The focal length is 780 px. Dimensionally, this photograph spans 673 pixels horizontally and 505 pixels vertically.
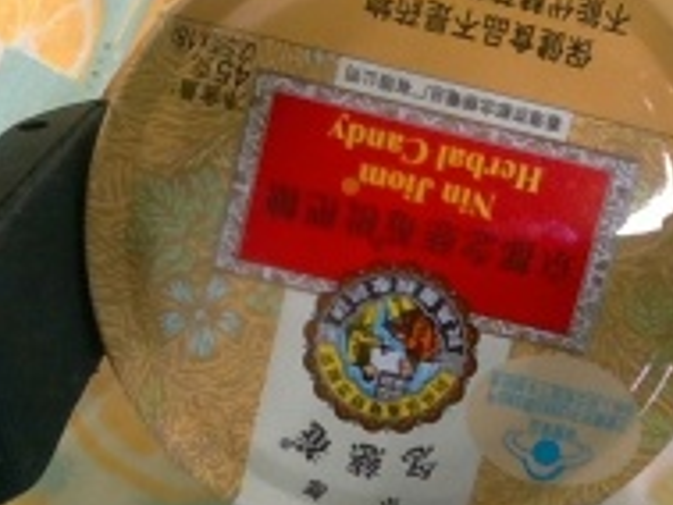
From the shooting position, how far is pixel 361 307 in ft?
0.264

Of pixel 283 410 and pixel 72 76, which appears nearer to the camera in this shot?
pixel 283 410

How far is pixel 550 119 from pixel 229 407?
1.76 inches

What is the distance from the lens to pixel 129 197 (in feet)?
0.267

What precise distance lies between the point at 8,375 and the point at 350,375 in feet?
0.110

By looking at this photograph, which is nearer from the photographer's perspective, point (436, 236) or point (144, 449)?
point (436, 236)

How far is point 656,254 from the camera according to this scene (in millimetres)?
79

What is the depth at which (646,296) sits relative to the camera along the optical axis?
0.080m

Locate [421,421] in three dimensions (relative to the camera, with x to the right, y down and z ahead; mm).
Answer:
(9, 18, 81)

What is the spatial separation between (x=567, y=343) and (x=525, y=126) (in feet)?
0.075

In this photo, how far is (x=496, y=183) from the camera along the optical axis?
0.078m

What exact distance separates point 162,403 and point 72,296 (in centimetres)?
1.6

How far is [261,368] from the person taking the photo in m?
0.082

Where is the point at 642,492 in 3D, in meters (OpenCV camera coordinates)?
(0.057, 0.045, 0.145)

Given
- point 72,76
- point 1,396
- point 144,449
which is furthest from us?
point 72,76

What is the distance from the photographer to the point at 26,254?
77 mm

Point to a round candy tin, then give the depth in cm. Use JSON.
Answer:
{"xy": [414, 232], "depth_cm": 8.0}

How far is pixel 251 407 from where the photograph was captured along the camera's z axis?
83 mm
